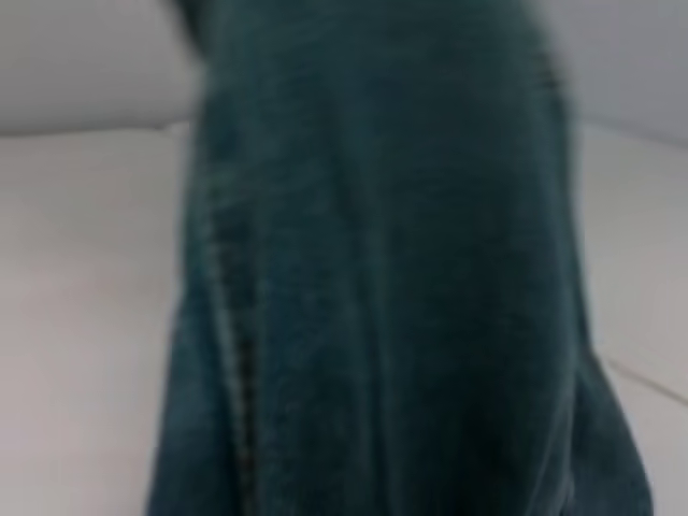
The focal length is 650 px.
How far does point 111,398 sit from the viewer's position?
0.282 m

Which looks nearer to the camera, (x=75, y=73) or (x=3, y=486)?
(x=3, y=486)

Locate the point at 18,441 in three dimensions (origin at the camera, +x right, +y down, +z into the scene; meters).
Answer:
(-0.127, 0.070, 0.252)

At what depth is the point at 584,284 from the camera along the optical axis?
434 millimetres

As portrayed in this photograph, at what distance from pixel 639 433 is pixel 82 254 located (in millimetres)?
325

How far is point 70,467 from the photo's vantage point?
0.797 ft

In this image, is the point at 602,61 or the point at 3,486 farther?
the point at 602,61

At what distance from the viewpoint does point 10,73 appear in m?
0.590

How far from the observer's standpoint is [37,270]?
1.240 feet

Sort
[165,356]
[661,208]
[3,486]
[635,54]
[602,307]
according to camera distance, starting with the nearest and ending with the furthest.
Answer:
[3,486]
[165,356]
[602,307]
[661,208]
[635,54]

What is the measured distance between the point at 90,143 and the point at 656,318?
501 mm

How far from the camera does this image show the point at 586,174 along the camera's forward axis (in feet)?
2.316

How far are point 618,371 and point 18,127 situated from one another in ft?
1.812

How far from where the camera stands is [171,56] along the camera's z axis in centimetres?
68.1

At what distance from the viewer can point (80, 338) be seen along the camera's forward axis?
0.320 m

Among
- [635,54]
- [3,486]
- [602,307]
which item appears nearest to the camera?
[3,486]

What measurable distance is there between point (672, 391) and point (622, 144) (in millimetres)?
598

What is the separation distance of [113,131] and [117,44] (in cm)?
8.4

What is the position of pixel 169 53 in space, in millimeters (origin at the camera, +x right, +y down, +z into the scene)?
(-187, -213, 677)

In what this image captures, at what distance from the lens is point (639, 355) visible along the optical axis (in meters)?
0.366

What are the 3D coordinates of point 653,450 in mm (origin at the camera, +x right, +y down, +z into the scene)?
(133, 84, 290)

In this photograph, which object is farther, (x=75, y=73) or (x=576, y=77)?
(x=576, y=77)

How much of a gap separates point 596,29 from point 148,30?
0.596 m
